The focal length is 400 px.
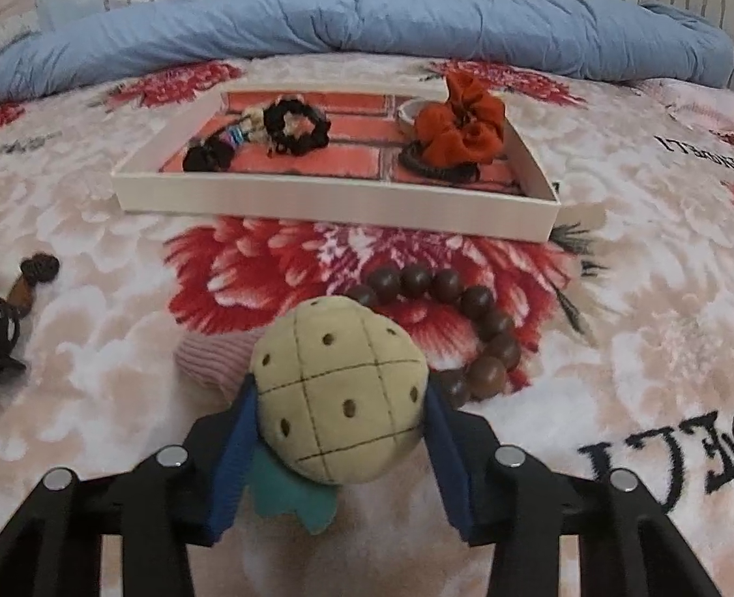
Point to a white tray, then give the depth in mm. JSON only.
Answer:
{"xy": [338, 213], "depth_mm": 263}

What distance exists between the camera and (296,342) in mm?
114

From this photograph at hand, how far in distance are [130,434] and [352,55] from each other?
0.73m

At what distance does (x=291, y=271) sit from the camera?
0.770ft

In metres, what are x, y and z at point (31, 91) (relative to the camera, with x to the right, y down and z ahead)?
(-0.817, -0.498, 0.625)

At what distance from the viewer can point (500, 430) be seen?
167 mm

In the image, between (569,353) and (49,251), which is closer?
(569,353)

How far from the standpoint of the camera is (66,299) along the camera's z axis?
0.680 ft

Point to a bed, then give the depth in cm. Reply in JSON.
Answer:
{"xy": [664, 252], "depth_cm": 26.0}

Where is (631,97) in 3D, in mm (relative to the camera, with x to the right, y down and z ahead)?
(585, -418, 649)

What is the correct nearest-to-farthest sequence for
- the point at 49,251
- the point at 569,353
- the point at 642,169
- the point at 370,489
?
the point at 370,489 < the point at 569,353 < the point at 49,251 < the point at 642,169

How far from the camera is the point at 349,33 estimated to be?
650 mm

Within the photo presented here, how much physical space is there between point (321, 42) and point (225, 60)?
0.20m

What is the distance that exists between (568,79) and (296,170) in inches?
27.46

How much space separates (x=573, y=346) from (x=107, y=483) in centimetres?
21.9

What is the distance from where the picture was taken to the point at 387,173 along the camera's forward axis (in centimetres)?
32.2

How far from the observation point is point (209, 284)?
0.22m

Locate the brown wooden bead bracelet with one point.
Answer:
(469, 330)

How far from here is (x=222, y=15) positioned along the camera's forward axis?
2.022ft

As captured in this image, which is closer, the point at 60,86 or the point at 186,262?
the point at 186,262
